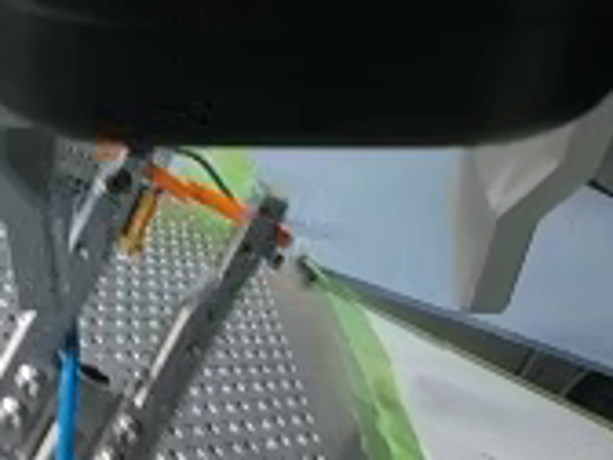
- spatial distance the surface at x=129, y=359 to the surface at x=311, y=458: 4 inches
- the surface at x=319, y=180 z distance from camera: 42 inches
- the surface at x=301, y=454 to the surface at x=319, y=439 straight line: 1 inch
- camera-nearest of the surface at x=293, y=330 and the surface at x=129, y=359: the surface at x=129, y=359
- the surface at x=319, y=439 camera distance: 22 inches
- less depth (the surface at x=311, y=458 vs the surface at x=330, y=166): the surface at x=311, y=458
